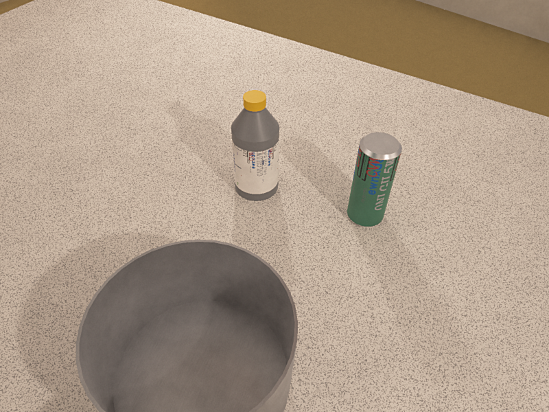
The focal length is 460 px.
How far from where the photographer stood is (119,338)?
50.3 centimetres

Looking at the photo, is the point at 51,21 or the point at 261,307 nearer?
the point at 261,307

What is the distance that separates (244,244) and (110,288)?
21.5 cm

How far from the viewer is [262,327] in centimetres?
54.4

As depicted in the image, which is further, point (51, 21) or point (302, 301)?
point (51, 21)

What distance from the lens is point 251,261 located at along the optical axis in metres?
0.486

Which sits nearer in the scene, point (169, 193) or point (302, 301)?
point (302, 301)

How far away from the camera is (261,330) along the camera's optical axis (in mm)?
541

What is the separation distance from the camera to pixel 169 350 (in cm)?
52.3

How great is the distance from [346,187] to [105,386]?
43.2cm

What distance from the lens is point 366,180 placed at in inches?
23.35

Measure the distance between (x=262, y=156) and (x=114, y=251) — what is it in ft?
0.781

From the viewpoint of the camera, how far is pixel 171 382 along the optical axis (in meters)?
0.498

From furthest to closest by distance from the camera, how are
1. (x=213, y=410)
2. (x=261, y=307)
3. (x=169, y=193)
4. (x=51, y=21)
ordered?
1. (x=51, y=21)
2. (x=169, y=193)
3. (x=261, y=307)
4. (x=213, y=410)

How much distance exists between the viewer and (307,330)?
21.51 inches

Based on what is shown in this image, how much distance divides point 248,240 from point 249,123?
0.523 feet

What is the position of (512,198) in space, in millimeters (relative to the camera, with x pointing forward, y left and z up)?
(701, -362, 11)

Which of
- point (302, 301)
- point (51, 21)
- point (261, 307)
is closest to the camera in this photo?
point (261, 307)

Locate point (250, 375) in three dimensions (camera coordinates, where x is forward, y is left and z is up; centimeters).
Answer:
(50.4, 2.6, -18.5)

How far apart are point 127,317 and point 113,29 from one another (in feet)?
2.606

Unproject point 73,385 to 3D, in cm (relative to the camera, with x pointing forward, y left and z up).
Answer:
(49.8, 21.7, -19.4)

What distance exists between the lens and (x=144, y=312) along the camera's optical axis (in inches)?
20.88

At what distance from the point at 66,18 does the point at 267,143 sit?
2.543 feet
